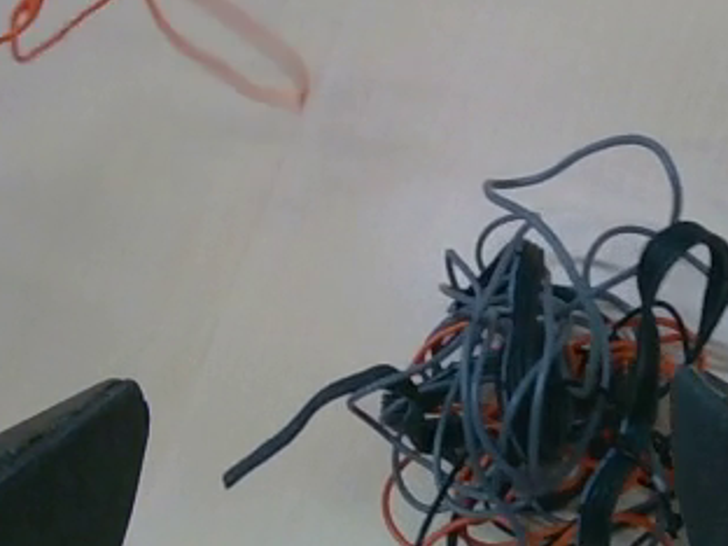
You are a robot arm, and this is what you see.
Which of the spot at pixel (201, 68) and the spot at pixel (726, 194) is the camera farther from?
The spot at pixel (201, 68).
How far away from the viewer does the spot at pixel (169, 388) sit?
322 mm.
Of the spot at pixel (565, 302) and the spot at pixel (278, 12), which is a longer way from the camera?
The spot at pixel (278, 12).
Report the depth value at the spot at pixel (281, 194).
314 mm.
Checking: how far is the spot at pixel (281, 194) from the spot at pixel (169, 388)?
77 mm.
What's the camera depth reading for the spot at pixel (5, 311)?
393 mm.
